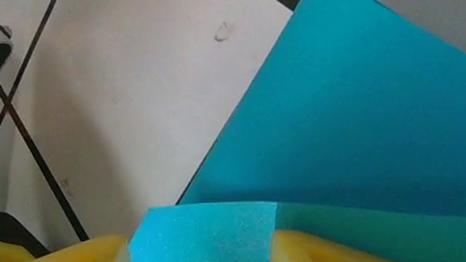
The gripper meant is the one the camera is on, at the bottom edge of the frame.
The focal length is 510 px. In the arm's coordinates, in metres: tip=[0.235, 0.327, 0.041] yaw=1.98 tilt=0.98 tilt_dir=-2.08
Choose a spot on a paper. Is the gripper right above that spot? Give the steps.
Paper: at (393, 131)
Spot straight below the gripper: (223, 256)
Error right in the picture: about 0.035 m
Error up in the picture: about 0.021 m
Picture right, in the arm's axes = (cos(yaw), sin(yaw)) = (cos(1.98), sin(1.98)) = (-0.398, 0.917)
Picture up, in the arm's axes = (-sin(yaw), cos(yaw)) = (-0.917, -0.398)
Move = error right * picture right + error up * picture up = 0.035 * (-0.398, 0.917) + 0.021 * (-0.917, -0.398) = (-0.033, 0.024) m
Target = tip + move = (0.235, 0.327) + (-0.033, 0.024) = (0.202, 0.351) m
Length of the move = sqrt((-0.033)^2 + 0.024^2) = 0.041 m
Lined up (within 0.02 m)? 0.041 >= 0.02, so no
